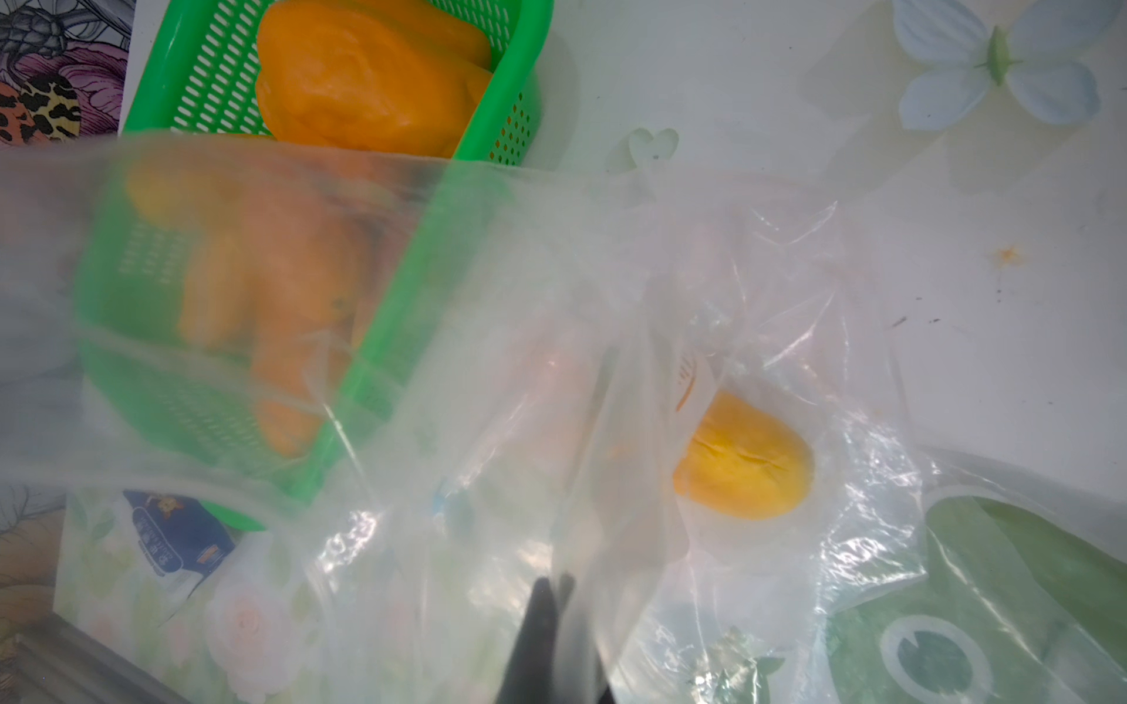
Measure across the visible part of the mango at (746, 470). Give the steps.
True size ≈ 6.0 cm
Edges: (723, 513), (776, 417)
Size in pixels = √((776 − 723)² + (513 − 417)²) = 110 px
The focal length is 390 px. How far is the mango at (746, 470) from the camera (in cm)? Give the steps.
Depth = focal length × true size ÷ size in pixels = 390 × 6.0 ÷ 110 = 21.3 cm
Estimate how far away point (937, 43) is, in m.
0.23
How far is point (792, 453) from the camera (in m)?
0.22
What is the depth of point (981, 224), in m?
0.22
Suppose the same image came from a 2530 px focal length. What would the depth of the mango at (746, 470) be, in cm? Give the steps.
Depth = focal length × true size ÷ size in pixels = 2530 × 6.0 ÷ 110 = 138.0 cm
